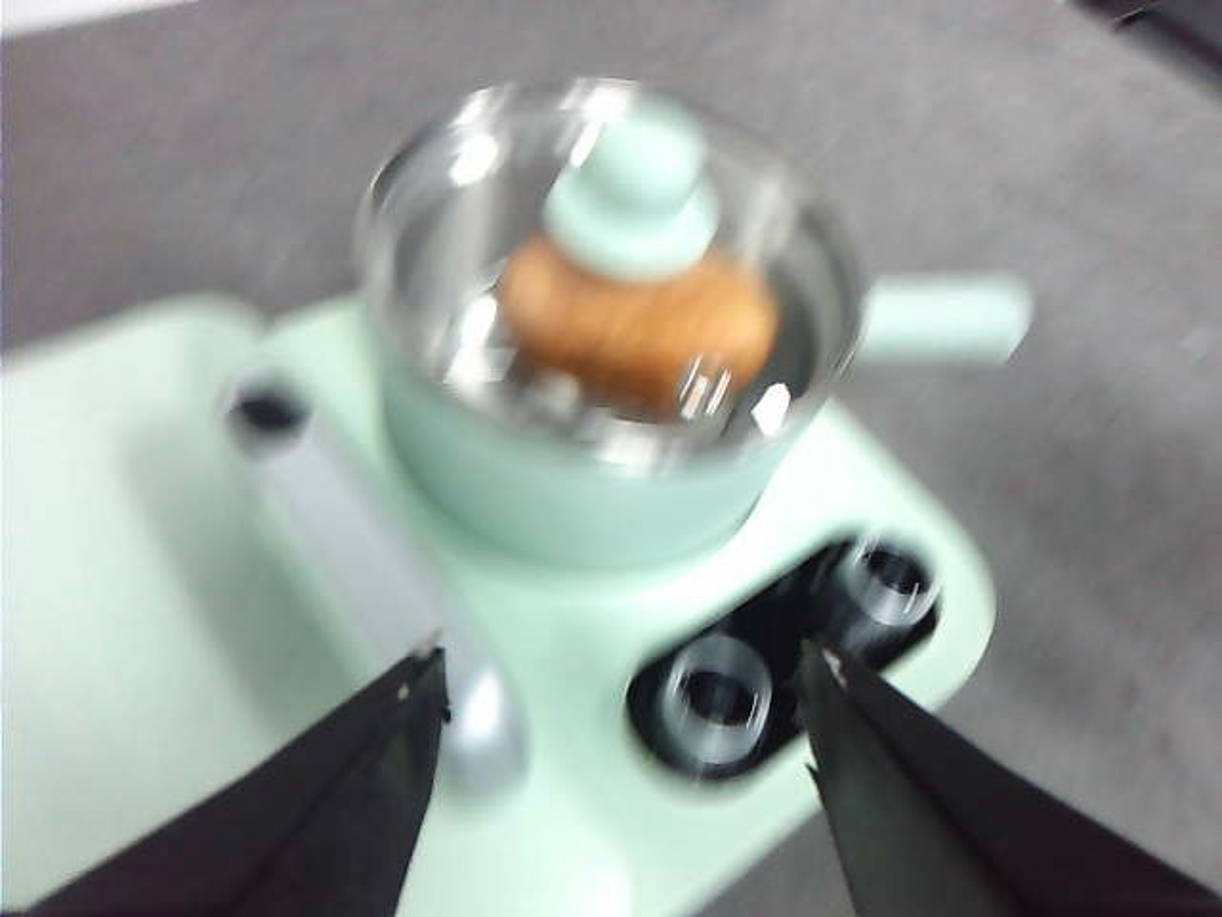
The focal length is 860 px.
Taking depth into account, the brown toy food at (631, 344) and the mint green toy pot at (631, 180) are 54 millimeters apart.
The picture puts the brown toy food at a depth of 273 millimeters.
